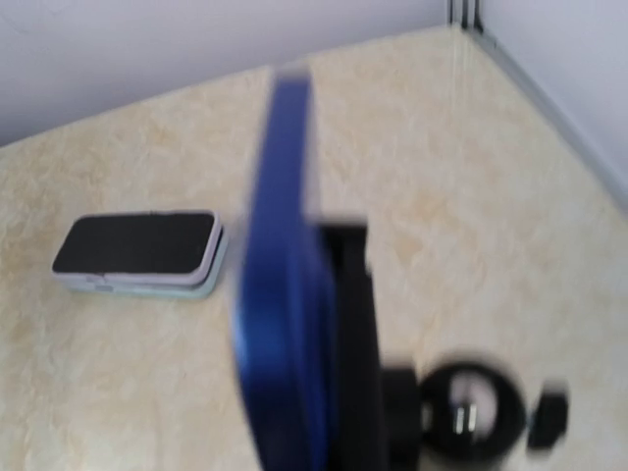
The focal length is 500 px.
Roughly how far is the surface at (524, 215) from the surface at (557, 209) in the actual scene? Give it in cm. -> 3.1 centimetres
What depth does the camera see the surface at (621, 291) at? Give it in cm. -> 34.2 centimetres
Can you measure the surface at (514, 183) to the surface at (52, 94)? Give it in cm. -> 59.0 centimetres
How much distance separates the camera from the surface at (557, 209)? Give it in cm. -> 40.1 centimetres
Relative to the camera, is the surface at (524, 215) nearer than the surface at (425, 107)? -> yes
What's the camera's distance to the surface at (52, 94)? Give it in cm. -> 62.7 centimetres
